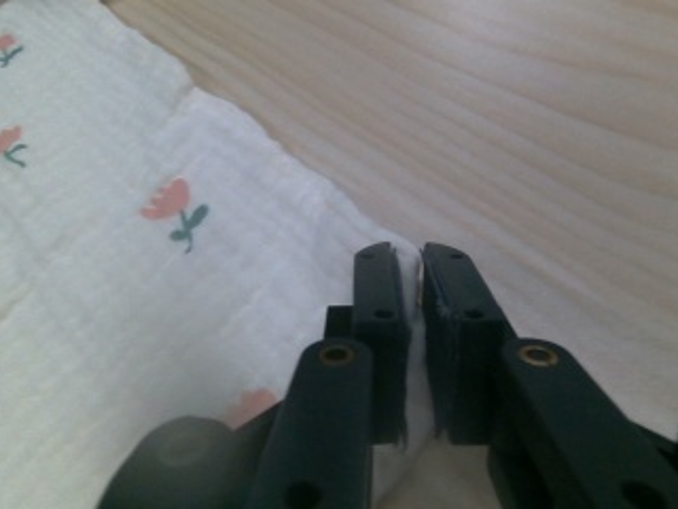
Which is the more distant of the spot at pixel (498, 58) and the spot at pixel (634, 126)?
The spot at pixel (498, 58)
Which is the more distant of the spot at pixel (445, 138) and the spot at pixel (306, 24)?
The spot at pixel (306, 24)
Which is the more distant of the spot at pixel (187, 393) and the spot at pixel (39, 145)?
The spot at pixel (39, 145)
In three-dimensional space, how far apart are the spot at pixel (39, 145) and the spot at pixel (225, 51) (inches)?
3.0in
If I'm looking through this camera, how far away is the spot at pixel (225, 51) (inches)?
7.0in
How far from the spot at pixel (306, 24) is the spot at pixel (187, 393) (inches)?
5.4in
